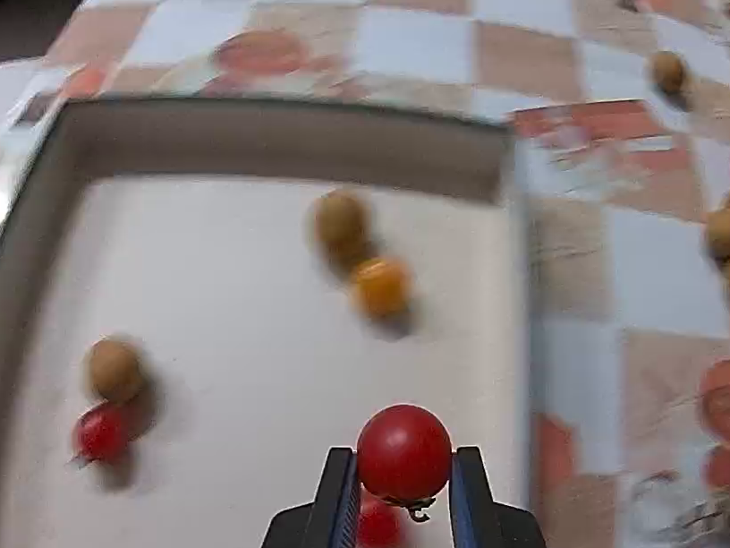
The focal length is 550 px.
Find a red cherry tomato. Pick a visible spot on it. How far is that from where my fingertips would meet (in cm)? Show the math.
Where the fingertips would meet: pixel (404, 466), depth: about 13.1 cm
Red cherry tomato: pixel (402, 448), depth: about 11.3 cm
Forward = object depth - fingertip depth = 11.3 - 13.1 = -1.8 cm
Right of the fingertips: about 0.0 cm
Down from the fingertips: about -0.9 cm
Distance = sqrt(forward^2 + right^2 + down^2) = sqrt((-1.8)^2 + 0.0^2 + (-0.9)^2) = 2.0 cm
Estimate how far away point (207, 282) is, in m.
0.210
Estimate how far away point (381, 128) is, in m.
0.221
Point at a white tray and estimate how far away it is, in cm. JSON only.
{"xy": [158, 222], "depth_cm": 21.9}
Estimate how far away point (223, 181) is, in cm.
22.9
